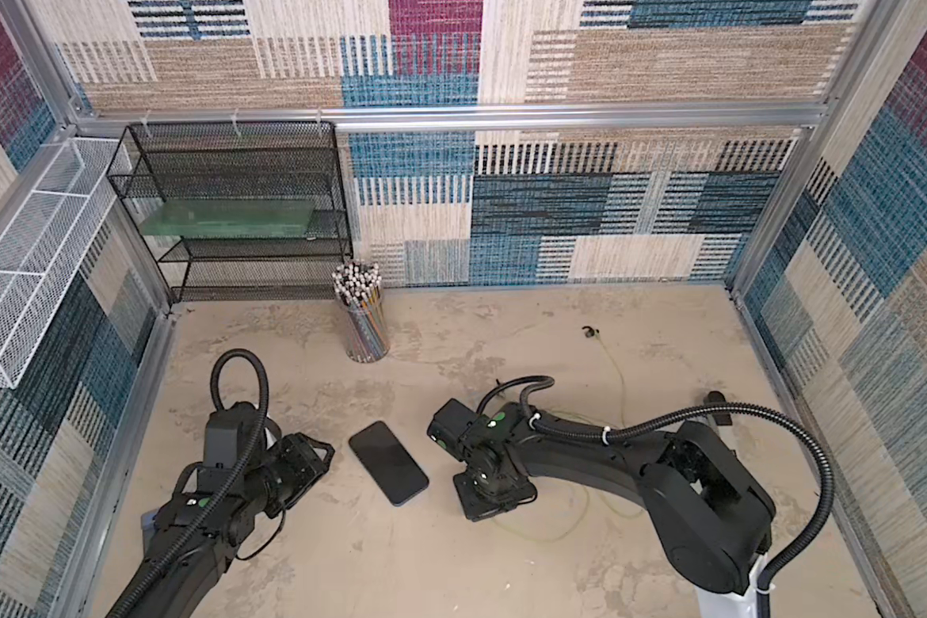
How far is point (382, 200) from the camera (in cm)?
111.2
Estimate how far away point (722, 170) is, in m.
1.07
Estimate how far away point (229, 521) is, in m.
0.59
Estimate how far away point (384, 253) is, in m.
1.20
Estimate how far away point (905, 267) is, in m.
0.83
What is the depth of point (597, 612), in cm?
84.2
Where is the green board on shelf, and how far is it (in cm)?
(186, 219), 99.6 cm
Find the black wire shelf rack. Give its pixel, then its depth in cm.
(225, 209), 107.5 cm
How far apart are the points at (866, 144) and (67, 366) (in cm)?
127.1
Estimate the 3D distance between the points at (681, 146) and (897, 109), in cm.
29.4
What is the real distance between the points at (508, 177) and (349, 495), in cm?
61.7
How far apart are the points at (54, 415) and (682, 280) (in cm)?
118.9
